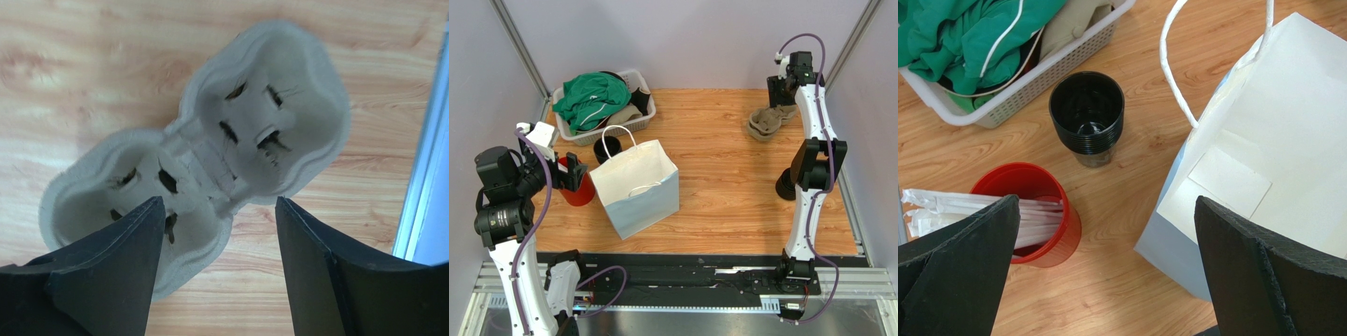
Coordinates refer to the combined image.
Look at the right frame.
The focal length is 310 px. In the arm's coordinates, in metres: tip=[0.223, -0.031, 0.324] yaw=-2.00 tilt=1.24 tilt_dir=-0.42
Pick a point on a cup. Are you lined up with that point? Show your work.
Cup: pixel (1087, 118)
Going straight down, the gripper lands at: (1115, 258)
Offset right in the picture ≈ -0.039 m
Offset up in the picture ≈ 0.186 m
Picture right, in the arm's axes = (cos(yaw), sin(yaw)) = (cos(-2.00), sin(-2.00)) = (-0.416, -0.909)
Picture up, in the arm's axes = (-sin(yaw), cos(yaw)) = (0.909, -0.416)
Move = offset right × picture right + offset up × picture up = -0.039 × (-0.416, -0.909) + 0.186 × (0.909, -0.416) = (0.185, -0.042) m
New position = tip + move = (0.223, -0.031) + (0.185, -0.042) = (0.408, -0.073) m
Distance to move = √(0.185² + (-0.042)²) = 0.190 m
Lined up (within 0.02 m)? 0.190 ≥ 0.02, so no
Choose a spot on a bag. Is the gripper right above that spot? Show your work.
Bag: pixel (1302, 156)
Going straight down, the gripper lands at: (1115, 258)
Offset right in the picture ≈ 0.227 m
Offset up in the picture ≈ 0.112 m
Picture right, in the arm's axes = (cos(yaw), sin(yaw)) = (cos(-2.00), sin(-2.00)) = (-0.416, -0.909)
Picture up, in the arm's axes = (-sin(yaw), cos(yaw)) = (0.909, -0.416)
Move = offset right × picture right + offset up × picture up = 0.227 × (-0.416, -0.909) + 0.112 × (0.909, -0.416) = (0.007, -0.253) m
New position = tip + move = (0.223, -0.031) + (0.007, -0.253) = (0.230, -0.284) m
Distance to move = √(0.007² + (-0.253)²) = 0.253 m
Lined up (within 0.02 m)? 0.253 ≥ 0.02, so no
